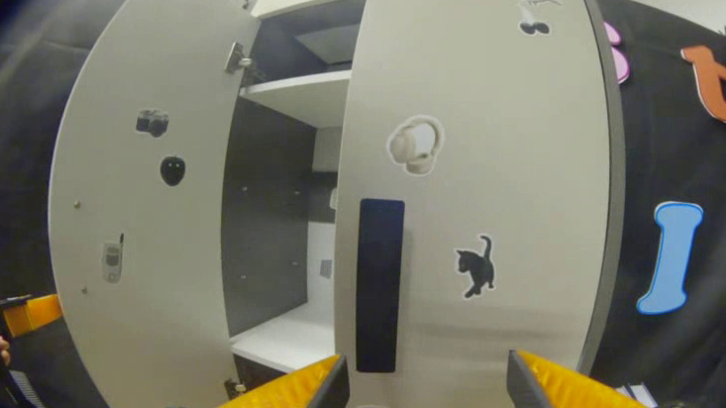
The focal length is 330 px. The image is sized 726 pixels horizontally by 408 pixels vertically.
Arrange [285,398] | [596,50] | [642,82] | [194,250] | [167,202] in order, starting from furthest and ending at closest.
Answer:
[642,82] → [194,250] → [167,202] → [596,50] → [285,398]

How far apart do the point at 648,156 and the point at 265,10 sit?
788mm

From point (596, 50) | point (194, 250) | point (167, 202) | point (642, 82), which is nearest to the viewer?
point (596, 50)

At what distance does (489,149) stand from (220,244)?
38.1 cm

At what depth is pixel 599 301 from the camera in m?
0.239

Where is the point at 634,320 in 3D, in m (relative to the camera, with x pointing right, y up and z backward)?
(0.595, -0.291, -0.465)

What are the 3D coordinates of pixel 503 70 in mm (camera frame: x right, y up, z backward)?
(135, 158, -273)

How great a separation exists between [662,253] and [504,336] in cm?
52.2

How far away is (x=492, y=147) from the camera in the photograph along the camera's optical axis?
27.6cm

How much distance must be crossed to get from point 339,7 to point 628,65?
624mm

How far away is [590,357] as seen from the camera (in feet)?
0.769

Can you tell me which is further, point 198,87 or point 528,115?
point 198,87

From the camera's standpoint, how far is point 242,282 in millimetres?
485

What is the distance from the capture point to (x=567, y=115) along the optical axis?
0.837 ft

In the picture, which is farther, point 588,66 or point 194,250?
point 194,250

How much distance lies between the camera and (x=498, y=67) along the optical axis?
0.274 meters

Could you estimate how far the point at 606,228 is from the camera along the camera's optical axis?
0.241 m

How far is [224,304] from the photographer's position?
42.9cm

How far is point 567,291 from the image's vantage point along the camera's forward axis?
25.2 centimetres

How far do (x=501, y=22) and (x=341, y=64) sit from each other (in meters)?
0.436

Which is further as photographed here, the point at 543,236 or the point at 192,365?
the point at 192,365

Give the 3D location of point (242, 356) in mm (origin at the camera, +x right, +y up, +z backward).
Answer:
(-199, -255, -412)

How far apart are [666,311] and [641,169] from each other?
38.5cm
